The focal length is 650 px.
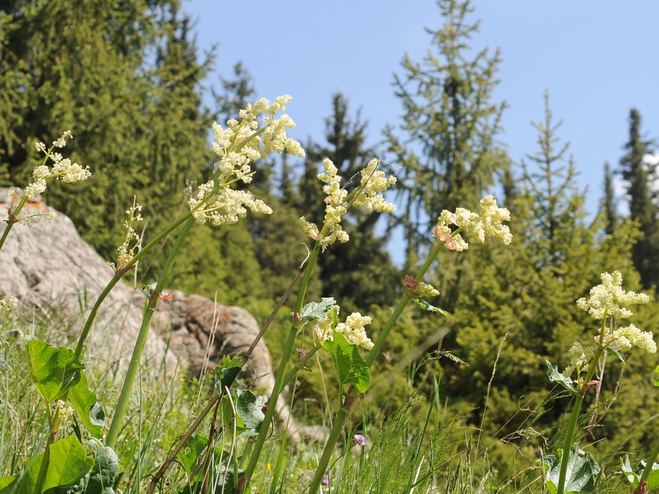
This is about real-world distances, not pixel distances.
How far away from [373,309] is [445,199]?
2795mm

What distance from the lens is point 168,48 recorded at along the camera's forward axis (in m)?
24.6

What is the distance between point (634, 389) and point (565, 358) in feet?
2.26

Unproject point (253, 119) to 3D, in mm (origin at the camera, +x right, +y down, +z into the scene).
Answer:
(-166, -278, 1448)

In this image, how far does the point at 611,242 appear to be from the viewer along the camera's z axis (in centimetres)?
666

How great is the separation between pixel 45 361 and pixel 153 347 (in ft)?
11.0

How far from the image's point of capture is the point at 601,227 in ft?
22.5

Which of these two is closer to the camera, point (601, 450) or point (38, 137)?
point (601, 450)

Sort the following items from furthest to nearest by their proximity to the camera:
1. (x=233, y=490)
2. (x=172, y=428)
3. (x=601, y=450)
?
(x=601, y=450) → (x=172, y=428) → (x=233, y=490)

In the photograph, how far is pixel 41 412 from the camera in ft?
7.37

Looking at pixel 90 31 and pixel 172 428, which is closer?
pixel 172 428

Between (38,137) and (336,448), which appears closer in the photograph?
(336,448)

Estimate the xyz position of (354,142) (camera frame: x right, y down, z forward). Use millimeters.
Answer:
(1007, -4126, 25779)

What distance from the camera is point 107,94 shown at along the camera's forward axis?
11.3 metres

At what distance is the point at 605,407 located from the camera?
2.04 metres

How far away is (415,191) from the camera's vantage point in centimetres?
1117

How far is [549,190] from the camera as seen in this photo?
7066mm

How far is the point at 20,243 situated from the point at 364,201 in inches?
172

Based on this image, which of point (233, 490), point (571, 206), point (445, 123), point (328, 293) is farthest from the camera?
point (328, 293)

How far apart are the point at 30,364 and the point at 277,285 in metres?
22.9

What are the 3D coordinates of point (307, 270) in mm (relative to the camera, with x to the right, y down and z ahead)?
(-46, 48, 1346)

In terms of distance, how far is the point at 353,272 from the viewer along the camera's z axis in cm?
2269

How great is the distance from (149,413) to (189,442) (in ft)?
2.83
